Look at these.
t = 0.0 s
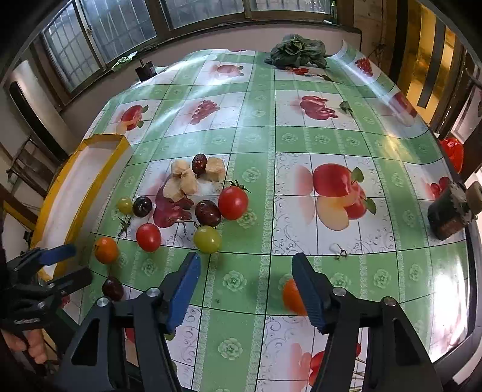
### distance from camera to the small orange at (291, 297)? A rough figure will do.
Somewhere near 13 centimetres.

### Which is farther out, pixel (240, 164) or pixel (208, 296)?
It's pixel (240, 164).

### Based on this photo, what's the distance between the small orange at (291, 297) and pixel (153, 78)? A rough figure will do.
About 56 centimetres.

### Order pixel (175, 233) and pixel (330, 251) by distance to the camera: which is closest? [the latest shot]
I'd say pixel (330, 251).

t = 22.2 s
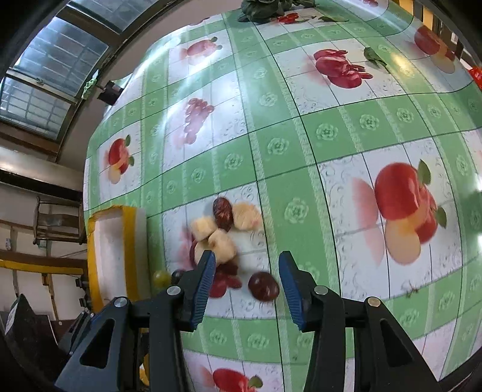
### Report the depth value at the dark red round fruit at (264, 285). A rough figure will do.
Roughly 14 centimetres from the viewpoint.

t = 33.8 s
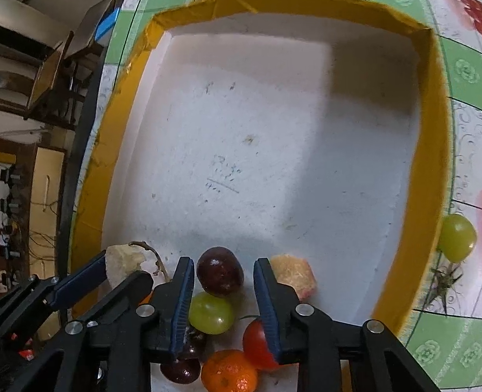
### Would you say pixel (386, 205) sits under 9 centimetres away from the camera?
Nope.

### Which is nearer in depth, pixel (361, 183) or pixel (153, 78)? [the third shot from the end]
It's pixel (361, 183).

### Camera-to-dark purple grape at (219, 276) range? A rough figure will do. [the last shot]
Looks like 12 centimetres.

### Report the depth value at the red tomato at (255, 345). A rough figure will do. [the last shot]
It's about 11 centimetres away.

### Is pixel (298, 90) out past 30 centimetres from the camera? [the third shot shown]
Nope.

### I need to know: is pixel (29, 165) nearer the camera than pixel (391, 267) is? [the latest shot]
Nope.

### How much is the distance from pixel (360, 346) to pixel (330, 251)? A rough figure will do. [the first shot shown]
approx 11 centimetres

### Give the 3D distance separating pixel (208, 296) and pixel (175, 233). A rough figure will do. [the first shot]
It's about 8 centimetres.

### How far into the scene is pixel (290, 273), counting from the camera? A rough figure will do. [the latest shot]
About 12 centimetres from the camera.

